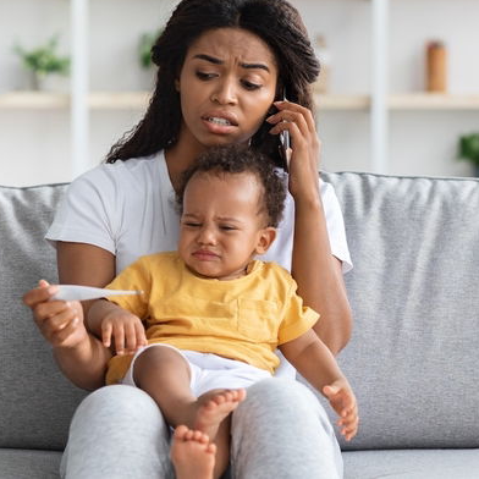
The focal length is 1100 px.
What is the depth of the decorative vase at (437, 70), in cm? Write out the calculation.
Edges: (436, 40), (436, 93)
True span ≈ 22.6 cm
Span in the image = 93 - 40 = 53 px
Depth = focal length * true span / span in the image = 1100 * 22.6 / 53 = 469.1 cm
